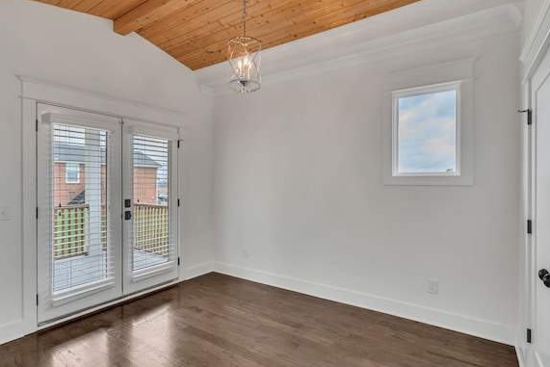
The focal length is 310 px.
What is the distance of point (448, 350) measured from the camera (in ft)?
8.59

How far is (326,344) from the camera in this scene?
8.96ft

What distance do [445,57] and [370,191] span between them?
1.52 meters

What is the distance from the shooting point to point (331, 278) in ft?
12.3

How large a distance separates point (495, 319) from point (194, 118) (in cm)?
432

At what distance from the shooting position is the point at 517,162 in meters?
2.67

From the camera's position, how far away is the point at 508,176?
8.92 ft

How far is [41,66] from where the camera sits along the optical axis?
3061 millimetres

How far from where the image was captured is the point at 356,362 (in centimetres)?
247

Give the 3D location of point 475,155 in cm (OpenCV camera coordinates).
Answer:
(187, -26, 285)

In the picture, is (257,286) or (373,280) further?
(257,286)

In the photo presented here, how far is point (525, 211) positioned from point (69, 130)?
4185mm

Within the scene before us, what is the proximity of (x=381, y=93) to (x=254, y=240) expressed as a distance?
2.56m

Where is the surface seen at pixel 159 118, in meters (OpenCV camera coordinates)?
(-1.54, -0.86, 4.11)

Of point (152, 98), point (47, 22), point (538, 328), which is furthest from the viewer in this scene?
point (152, 98)

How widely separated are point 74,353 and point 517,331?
12.4ft

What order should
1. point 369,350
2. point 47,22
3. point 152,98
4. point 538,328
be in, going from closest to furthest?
point 538,328 < point 369,350 < point 47,22 < point 152,98

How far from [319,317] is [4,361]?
2.76 m

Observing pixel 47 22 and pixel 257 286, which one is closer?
pixel 47 22

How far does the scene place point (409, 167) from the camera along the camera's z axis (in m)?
3.24

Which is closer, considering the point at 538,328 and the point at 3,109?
the point at 538,328

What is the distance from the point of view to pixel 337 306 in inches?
139

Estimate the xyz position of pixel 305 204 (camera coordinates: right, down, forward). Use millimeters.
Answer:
(397, 271, 3941)
